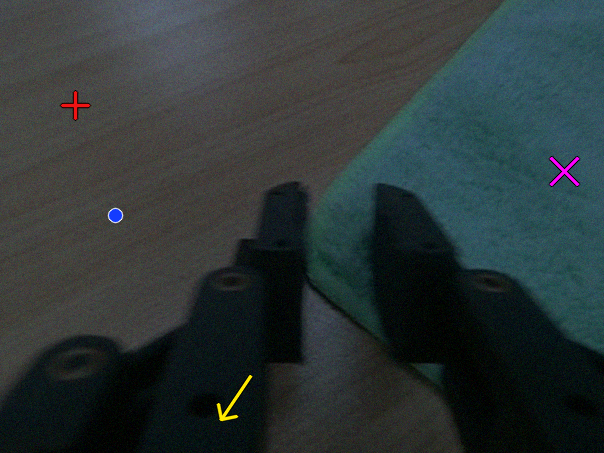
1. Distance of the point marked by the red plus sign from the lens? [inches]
5.3 inches.
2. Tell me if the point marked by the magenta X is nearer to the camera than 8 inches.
Yes.
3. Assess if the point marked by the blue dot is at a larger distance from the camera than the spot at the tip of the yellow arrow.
Yes.
